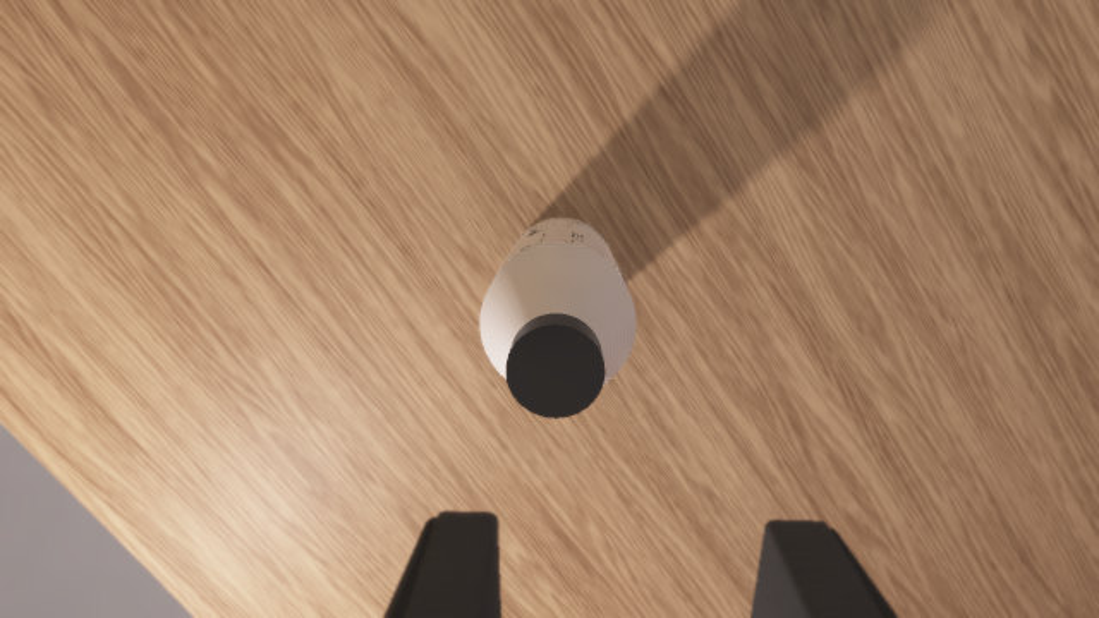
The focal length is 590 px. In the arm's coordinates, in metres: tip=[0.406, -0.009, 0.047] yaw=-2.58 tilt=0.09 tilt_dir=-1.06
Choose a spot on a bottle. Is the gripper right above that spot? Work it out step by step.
Bottle: pixel (558, 344)
Where the gripper would land: (599, 377)
Offset right in the picture ≈ -0.012 m
Offset up in the picture ≈ 0.010 m
Picture right, in the arm's axes = (cos(yaw), sin(yaw)) = (cos(-2.58), sin(-2.58)) = (-0.846, -0.533)
Picture up, in the arm's axes = (-sin(yaw), cos(yaw)) = (0.533, -0.846)
Move = offset right × picture right + offset up × picture up = -0.012 × (-0.846, -0.533) + 0.010 × (0.533, -0.846) = (0.015, -0.002) m
New position = tip + move = (0.406, -0.009) + (0.015, -0.002) = (0.421, -0.011) m
Length of the move = √(0.015² + (-0.002)²) = 0.015 m
Lined up (within 0.02 m)? 0.015 < 0.02, so yes
